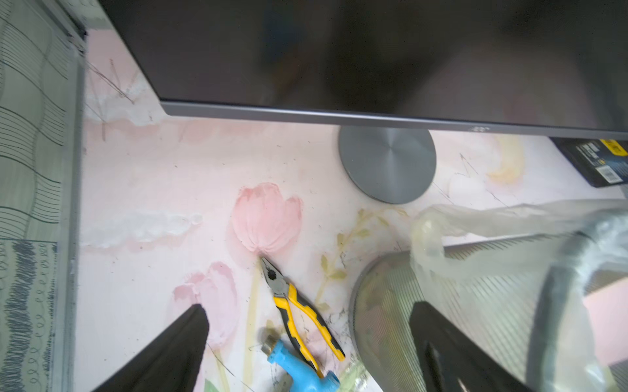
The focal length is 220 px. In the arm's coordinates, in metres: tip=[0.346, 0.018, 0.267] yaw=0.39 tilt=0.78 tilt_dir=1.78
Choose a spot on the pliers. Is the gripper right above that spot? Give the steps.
Pliers: at (284, 290)
Spot straight below the gripper: (281, 279)
Gap right in the image ≈ 0.005 m
Gap up in the image ≈ -0.014 m
Image right, in the arm's axes = (cos(yaw), sin(yaw)) = (cos(0.39), sin(0.39)) = (0.925, 0.380)
Image up, in the arm's axes = (-sin(yaw), cos(yaw)) = (-0.380, 0.925)
Move = gap right × image right + gap up × image up = 0.005 × (0.925, 0.380) + (-0.014) × (-0.380, 0.925) = (0.010, -0.011) m
Goal = tip + move = (0.346, 0.018) + (0.010, -0.011) = (0.356, 0.007) m
Distance to move = √(0.010² + (-0.011)²) = 0.015 m
Lined up (within 0.02 m)? 0.015 < 0.02, so yes
